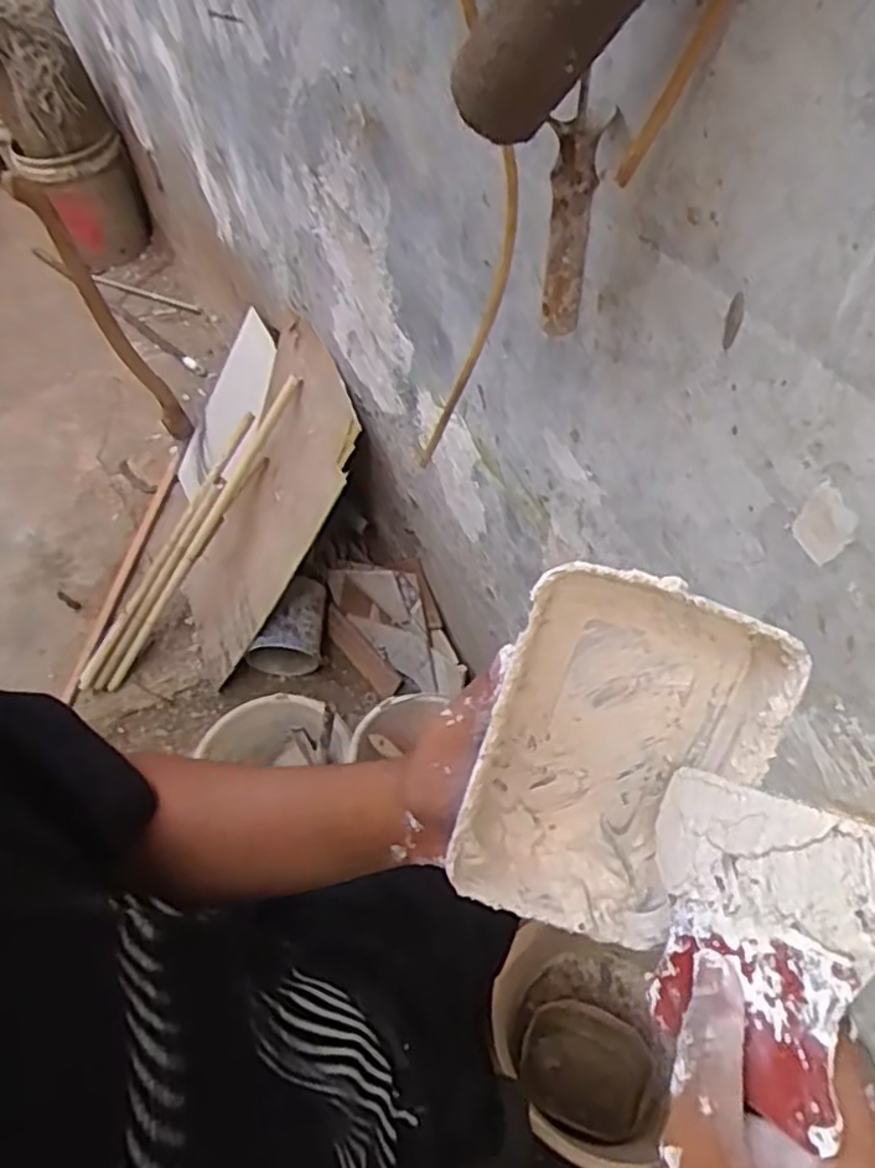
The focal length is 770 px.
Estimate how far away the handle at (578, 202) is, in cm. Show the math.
Opposite edges: (590, 78), (541, 318)
Physical size ≈ 17.4 cm
Size in the image = √((590 − 541)² + (318 − 78)²) = 245 px
Depth = focal length × physical size ÷ size in the image = 770 × 17.4 ÷ 245 = 54.7 cm
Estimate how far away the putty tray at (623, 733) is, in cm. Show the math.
Opposite edges: (682, 582), (540, 922)
Physical size ≈ 16.5 cm
Size in the image = √((682 − 540)² + (922 − 582)²) = 368 px
Depth = focal length × physical size ÷ size in the image = 770 × 16.5 ÷ 368 = 34.5 cm
